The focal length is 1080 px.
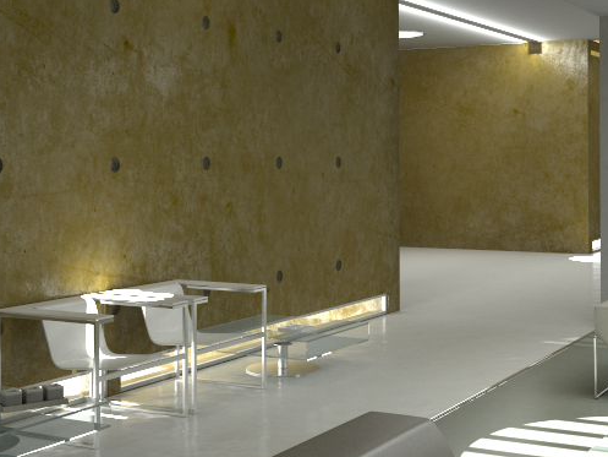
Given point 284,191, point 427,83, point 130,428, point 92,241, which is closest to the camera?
point 130,428

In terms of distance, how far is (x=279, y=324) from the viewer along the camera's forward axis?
7840 millimetres

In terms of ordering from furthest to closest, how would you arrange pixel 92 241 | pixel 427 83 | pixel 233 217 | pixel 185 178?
pixel 427 83, pixel 233 217, pixel 185 178, pixel 92 241

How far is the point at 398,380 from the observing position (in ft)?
24.0

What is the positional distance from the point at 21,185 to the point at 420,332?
4.22m

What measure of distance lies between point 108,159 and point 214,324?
1657mm

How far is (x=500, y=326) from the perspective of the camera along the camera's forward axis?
9596 mm

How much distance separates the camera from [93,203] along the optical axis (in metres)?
6.70

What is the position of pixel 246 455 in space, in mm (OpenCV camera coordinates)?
(-287, 1129, 5535)

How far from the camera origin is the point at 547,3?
12557 millimetres

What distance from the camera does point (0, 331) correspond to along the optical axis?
6.10 m

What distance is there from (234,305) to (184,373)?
179 centimetres

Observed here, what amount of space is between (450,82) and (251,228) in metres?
9.99

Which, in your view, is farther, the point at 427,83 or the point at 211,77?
the point at 427,83

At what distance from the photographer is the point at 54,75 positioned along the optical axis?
250 inches

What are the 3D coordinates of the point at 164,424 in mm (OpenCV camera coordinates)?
(-779, 1090, 6180)

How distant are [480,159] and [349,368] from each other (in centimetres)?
1017

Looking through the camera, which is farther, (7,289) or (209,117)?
(209,117)

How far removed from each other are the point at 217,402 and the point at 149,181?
152 centimetres

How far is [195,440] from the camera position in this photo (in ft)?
19.1

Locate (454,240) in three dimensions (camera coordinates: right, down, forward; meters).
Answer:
(2.46, 0.20, 17.70)

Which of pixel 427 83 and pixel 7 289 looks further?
pixel 427 83

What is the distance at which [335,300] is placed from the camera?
9476 mm
